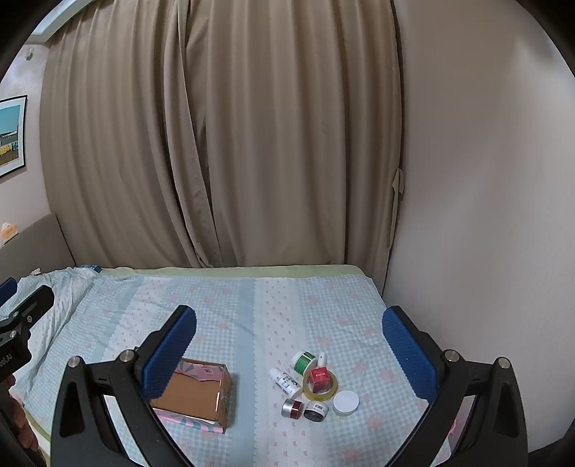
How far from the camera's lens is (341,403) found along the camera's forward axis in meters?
0.441

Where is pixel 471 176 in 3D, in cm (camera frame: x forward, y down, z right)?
(43.5, -19.0, 51.4)

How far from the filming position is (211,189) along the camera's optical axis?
94.4cm

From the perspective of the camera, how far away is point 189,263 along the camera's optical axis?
1.092 meters

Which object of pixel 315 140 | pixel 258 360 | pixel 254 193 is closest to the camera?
pixel 258 360

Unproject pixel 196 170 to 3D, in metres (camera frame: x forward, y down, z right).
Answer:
(0.886, -0.330, -0.402)

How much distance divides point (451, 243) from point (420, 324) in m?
0.358

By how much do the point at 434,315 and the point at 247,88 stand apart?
109.4 centimetres

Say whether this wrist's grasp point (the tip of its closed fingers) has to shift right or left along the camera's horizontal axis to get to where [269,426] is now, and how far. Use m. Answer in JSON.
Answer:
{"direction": "left", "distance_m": 0.046}

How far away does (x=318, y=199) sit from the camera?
93.3cm

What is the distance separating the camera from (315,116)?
74.8 cm

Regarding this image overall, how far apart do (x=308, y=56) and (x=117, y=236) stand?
1.304 metres

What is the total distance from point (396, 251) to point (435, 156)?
480mm

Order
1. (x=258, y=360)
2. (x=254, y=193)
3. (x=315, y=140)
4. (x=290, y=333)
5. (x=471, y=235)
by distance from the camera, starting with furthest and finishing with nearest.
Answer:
(x=254, y=193) > (x=315, y=140) > (x=290, y=333) > (x=258, y=360) > (x=471, y=235)

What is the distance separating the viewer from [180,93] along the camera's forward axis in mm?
689

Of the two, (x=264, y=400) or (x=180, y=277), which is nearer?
(x=264, y=400)

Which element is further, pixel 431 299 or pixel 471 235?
pixel 431 299

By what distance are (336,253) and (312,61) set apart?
0.867 meters

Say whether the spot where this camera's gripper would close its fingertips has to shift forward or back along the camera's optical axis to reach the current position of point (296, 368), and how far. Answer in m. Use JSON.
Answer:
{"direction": "forward", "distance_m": 0.406}

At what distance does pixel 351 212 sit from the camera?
3.190ft

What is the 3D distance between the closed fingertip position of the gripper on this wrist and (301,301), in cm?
72.1

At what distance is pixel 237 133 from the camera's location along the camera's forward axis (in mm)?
807

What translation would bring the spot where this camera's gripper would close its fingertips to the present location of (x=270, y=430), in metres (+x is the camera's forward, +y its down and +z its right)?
(0.276, 0.426, -0.042)

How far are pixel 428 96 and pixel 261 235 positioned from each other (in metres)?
0.912

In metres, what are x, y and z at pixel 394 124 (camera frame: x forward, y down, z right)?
(0.716, -0.480, 0.430)

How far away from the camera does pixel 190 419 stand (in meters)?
0.371

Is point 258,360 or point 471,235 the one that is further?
point 258,360
